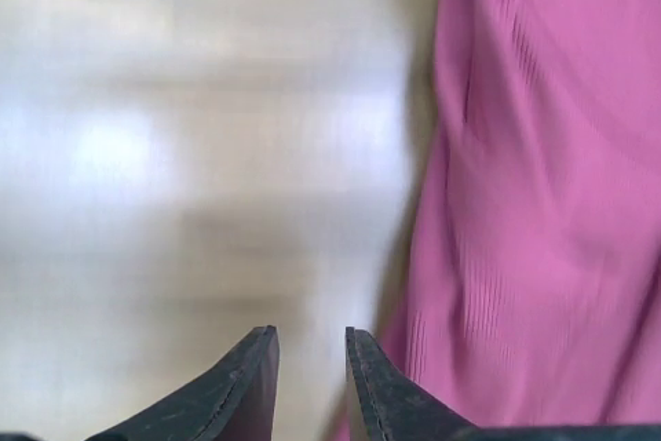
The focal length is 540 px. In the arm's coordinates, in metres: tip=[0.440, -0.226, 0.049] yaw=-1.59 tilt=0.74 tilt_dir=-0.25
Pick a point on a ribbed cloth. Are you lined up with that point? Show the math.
Ribbed cloth: at (590, 277)
Where the gripper would land if lowered straight down: (295, 314)
Error right in the image ≈ 0.108 m
Error up in the image ≈ 0.008 m
Image right, in the arm's axes = (cos(yaw), sin(yaw)) = (cos(-1.59), sin(-1.59)) = (-0.019, -1.000)
Image up, in the arm's axes = (-sin(yaw), cos(yaw)) = (1.000, -0.019)
Move = error right × image right + error up × image up = 0.108 × (-0.019, -1.000) + 0.008 × (1.000, -0.019) = (0.006, -0.108) m
Goal = tip + move = (0.440, -0.226) + (0.006, -0.108) = (0.446, -0.334) m
Distance to move = √(0.006² + (-0.108)²) = 0.108 m
Lined up (within 0.02 m)? 0.108 ≥ 0.02, so no
